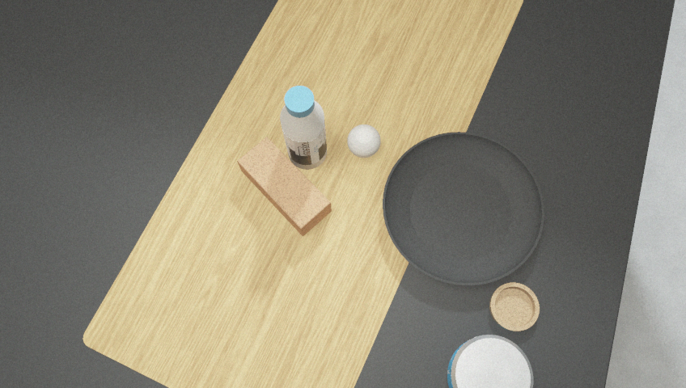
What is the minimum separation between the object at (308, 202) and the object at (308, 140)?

About 0.6 cm.

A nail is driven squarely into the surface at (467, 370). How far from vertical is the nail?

About 0 deg.

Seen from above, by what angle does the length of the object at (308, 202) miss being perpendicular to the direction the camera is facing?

About 47 deg.

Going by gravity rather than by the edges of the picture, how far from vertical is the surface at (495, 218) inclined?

About 90 deg.

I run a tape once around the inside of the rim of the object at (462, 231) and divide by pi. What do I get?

About 17.9 cm.

